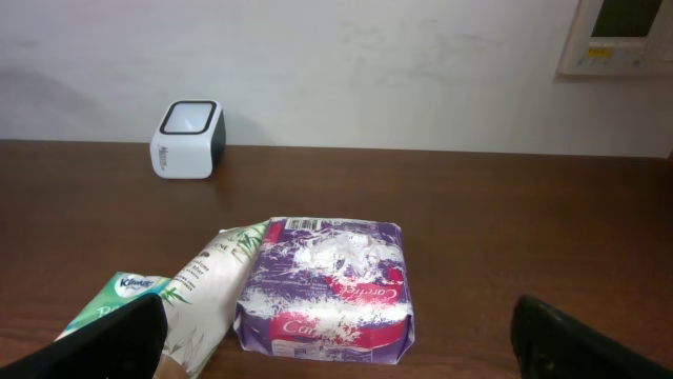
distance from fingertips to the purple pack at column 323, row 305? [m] 0.154 meters
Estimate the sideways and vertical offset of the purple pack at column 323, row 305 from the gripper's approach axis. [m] 0.008 meters to the left, 0.105 meters down
